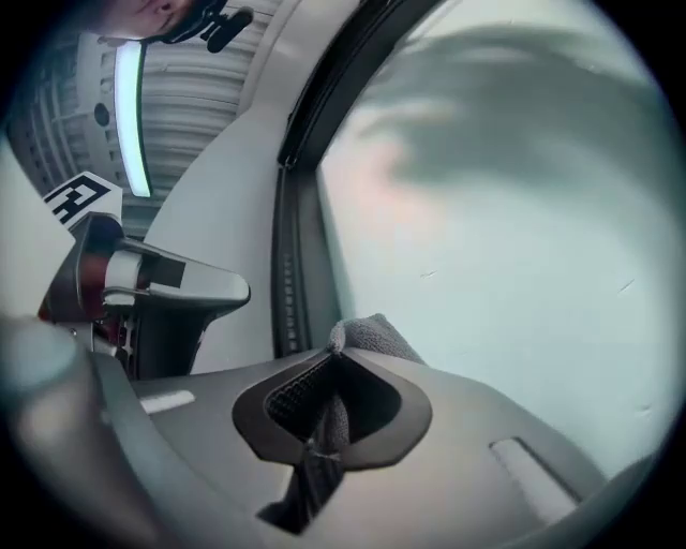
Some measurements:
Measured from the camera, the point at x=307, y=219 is 32cm away.
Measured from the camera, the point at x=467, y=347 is 10cm away.
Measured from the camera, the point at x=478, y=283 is 10cm away.
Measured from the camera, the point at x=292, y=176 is 37cm away.
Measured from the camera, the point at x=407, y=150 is 16cm away.
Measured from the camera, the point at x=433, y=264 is 14cm away.
